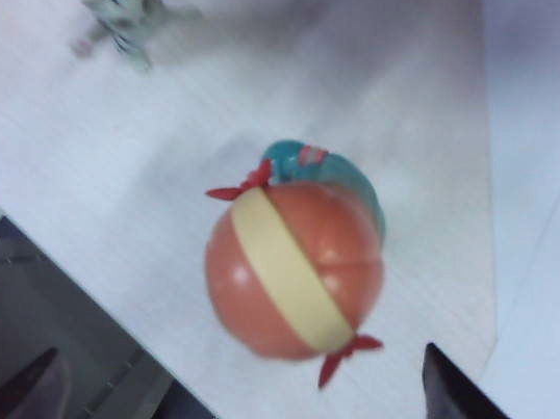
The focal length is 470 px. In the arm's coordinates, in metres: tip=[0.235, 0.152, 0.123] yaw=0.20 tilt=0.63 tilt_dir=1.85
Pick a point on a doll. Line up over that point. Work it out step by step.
Doll: at (296, 268)
Going straight down, the gripper lands at: (251, 343)
Offset right in the picture ≈ 0.009 m
Offset up in the picture ≈ 0.016 m
Picture right, in the arm's axes = (cos(yaw), sin(yaw)) = (cos(0.20), sin(0.20)) = (0.980, 0.199)
Picture up, in the arm's axes = (-sin(yaw), cos(yaw)) = (-0.199, 0.980)
Move = offset right × picture right + offset up × picture up = 0.009 × (0.980, 0.199) + 0.016 × (-0.199, 0.980) = (0.006, 0.017) m
Target = tip + move = (0.235, 0.152) + (0.006, 0.017) = (0.241, 0.169) m
Distance to move = √(0.006² + 0.017²) = 0.018 m
Lined up already (within 0.02 m)? 0.018 < 0.02, so yes
